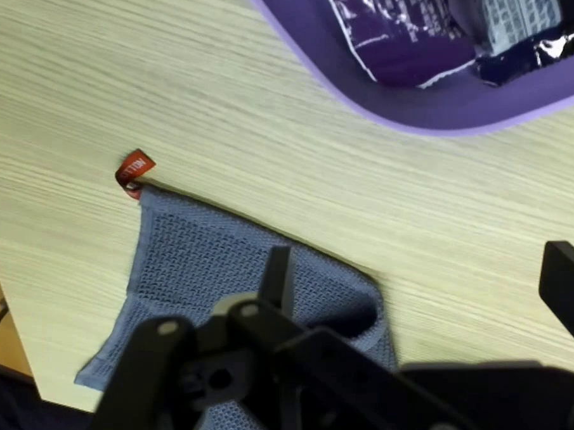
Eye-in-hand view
the surface at (370, 422) distance from lens (centimeters):
7
the surface at (251, 199) z distance from camera (centimeters):
28
Euclidean the surface at (371, 99)–the surface at (25, 407) (centimeters):
140
shallower of the surface at (381, 72) and the surface at (25, 407):
surface at (381, 72)
